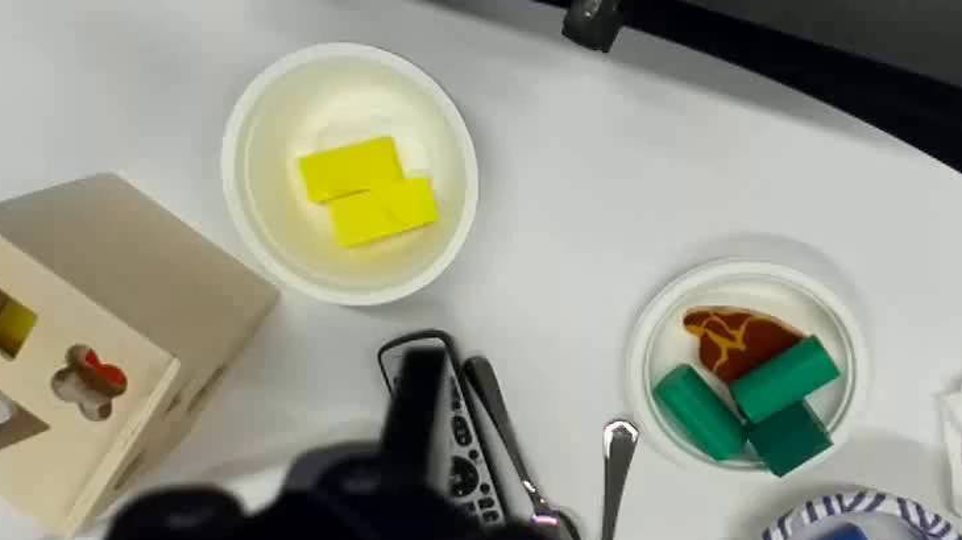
the white bowl at (x=339, y=94), width
Roughly is fine.
Answer: about 152 millimetres
Find the depth of the white bowl at (x=339, y=94). Roughly is fine.
Answer: about 593 millimetres
